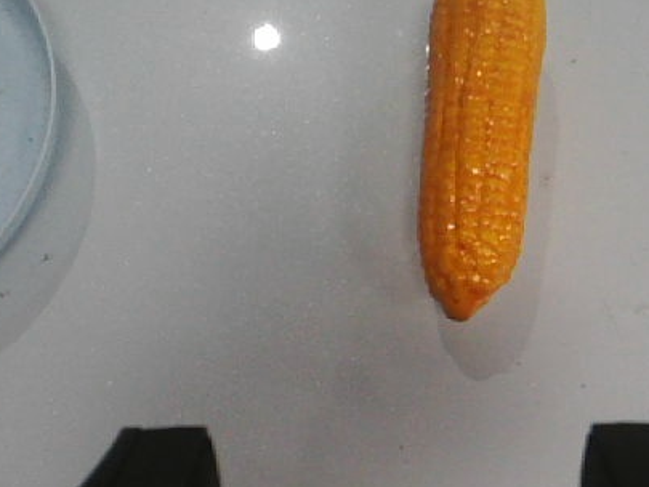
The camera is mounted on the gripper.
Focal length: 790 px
**Question:** 700 millimeters: is the point at (286, 88) farther than that from the camera?
**Answer:** No.

**Question:** 500 millimeters: is the point at (537, 260) farther than that from the camera?
**Answer:** No.

**Question:** 450 millimeters: is the point at (619, 44) farther than that from the camera?
**Answer:** No.

**Question:** 400 millimeters: is the point at (0, 442) farther than that from the camera?
**Answer:** No.

